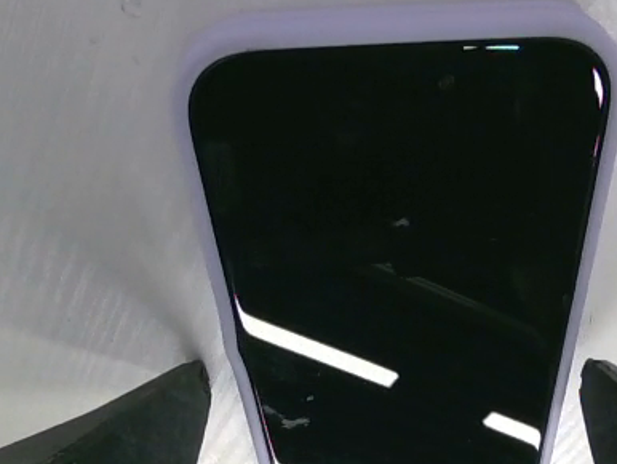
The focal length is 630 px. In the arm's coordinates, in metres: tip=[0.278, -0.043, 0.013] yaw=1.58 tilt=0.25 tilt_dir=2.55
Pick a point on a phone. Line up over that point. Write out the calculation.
Phone: at (402, 181)
Where the gripper would land: (393, 371)
Error right in the picture ≈ 0.002 m
Error up in the picture ≈ 0.055 m
Picture right, in the arm's axes = (cos(yaw), sin(yaw)) = (cos(1.58), sin(1.58)) = (-0.009, 1.000)
Picture up, in the arm's axes = (-sin(yaw), cos(yaw)) = (-1.000, -0.009)
Move = error right × picture right + error up × picture up = 0.002 × (-0.009, 1.000) + 0.055 × (-1.000, -0.009) = (-0.055, 0.002) m
New position = tip + move = (0.278, -0.043) + (-0.055, 0.002) = (0.223, -0.041) m
Distance to move = √((-0.055)² + 0.002²) = 0.055 m
Lined up before the move (within 0.02 m)? 0.055 ≥ 0.02, so no
